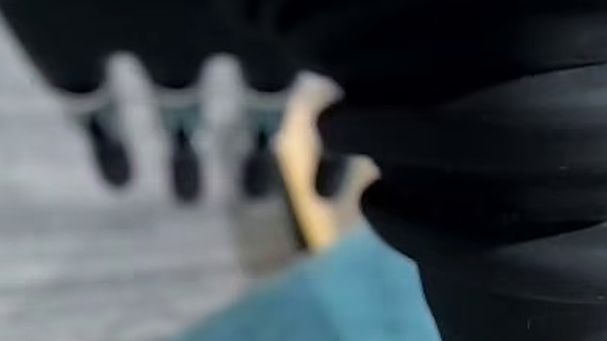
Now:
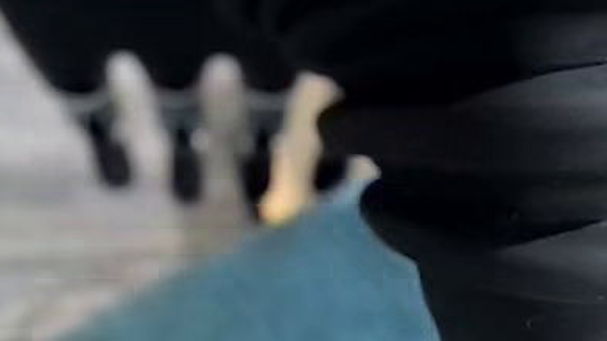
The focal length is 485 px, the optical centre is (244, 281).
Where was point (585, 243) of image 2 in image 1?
on the gripper
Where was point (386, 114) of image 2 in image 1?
on the gripper
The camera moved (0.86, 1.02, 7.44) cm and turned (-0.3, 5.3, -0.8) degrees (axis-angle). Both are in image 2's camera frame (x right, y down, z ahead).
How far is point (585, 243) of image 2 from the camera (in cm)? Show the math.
In image 1: it moves with the camera, so can't triangulate
Estimated depth ~ 6.1 cm
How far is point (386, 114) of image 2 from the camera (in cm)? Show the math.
In image 1: it moves with the camera, so can't triangulate
Estimated depth ~ 6.8 cm
